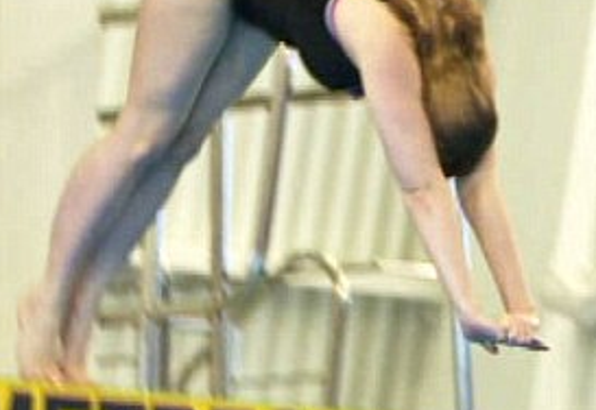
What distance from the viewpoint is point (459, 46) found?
1244 cm

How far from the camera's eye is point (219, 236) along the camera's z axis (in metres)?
16.3

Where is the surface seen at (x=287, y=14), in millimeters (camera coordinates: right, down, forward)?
(-20, -358, 12709)

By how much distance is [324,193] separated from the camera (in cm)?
2974

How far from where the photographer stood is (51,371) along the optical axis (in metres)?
13.5

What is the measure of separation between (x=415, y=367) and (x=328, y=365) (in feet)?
45.1

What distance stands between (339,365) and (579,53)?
41.0 ft

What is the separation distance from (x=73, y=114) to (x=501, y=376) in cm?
1350

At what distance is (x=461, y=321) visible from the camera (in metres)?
12.5

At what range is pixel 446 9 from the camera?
1242 cm

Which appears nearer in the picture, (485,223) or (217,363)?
(485,223)

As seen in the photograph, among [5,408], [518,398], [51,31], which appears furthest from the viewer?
[518,398]

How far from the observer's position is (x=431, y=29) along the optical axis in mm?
12400

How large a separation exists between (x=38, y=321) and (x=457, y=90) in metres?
1.43

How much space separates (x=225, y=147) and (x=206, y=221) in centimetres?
1167

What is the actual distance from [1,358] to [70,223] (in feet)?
6.66

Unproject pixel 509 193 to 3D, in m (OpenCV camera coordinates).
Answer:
(0.92, -0.05, 29.47)

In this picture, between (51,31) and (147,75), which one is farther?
(51,31)

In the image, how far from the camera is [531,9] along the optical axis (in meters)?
29.2

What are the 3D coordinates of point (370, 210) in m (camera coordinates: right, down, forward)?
(0.32, 0.02, 29.92)

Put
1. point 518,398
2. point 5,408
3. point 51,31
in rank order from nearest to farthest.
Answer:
point 5,408, point 51,31, point 518,398

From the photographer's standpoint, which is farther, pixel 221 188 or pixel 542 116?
pixel 542 116

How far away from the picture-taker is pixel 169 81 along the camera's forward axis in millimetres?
13009
